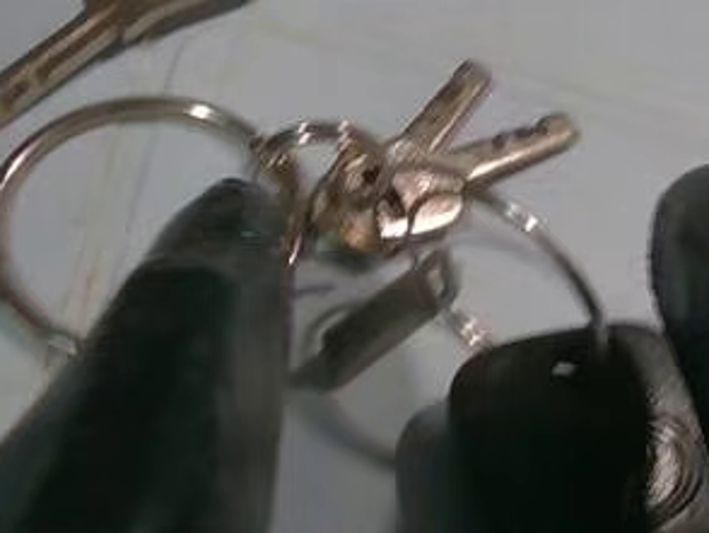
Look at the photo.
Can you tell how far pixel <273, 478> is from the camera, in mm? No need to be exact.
99
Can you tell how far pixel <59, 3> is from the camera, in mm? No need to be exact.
143
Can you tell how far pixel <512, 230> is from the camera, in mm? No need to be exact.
129
